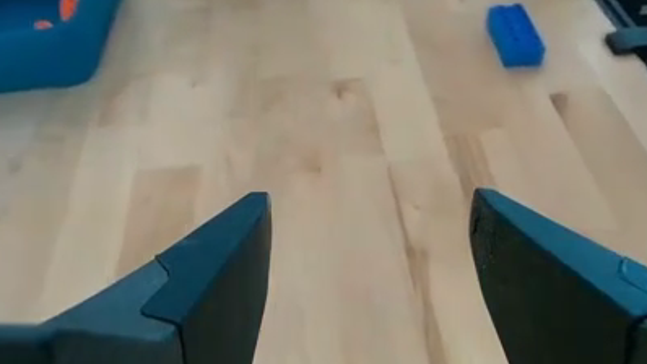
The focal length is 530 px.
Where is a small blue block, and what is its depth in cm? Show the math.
Location: (509, 26)
Edges: (494, 46), (534, 27)
Size in pixels = √((534 - 494)² + (46 - 27)²) = 44 px
Real size ≈ 3.6 cm
Distance from the camera = focal length · real size / size in pixels = 530 · 3.6 / 44 = 43.4 cm
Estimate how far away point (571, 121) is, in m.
0.40
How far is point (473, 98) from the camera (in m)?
0.42
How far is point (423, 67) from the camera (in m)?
0.46
